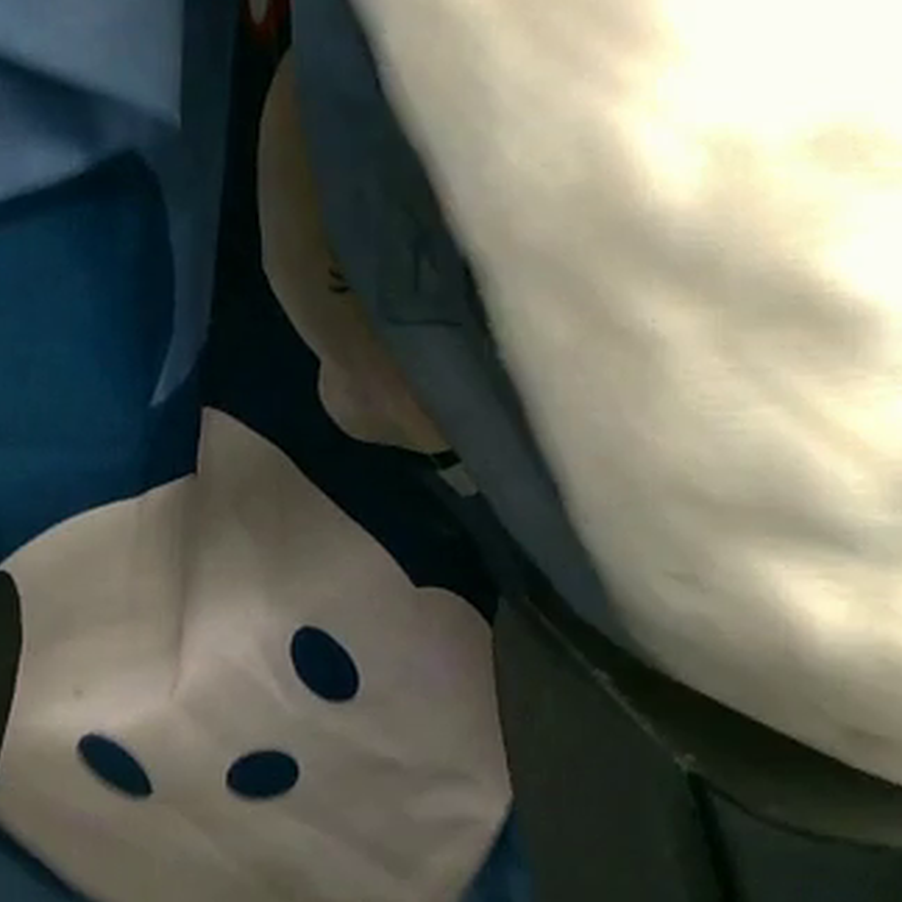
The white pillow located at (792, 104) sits 6.6 centimeters from the camera.
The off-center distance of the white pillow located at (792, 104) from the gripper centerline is 3.6 centimeters to the right.
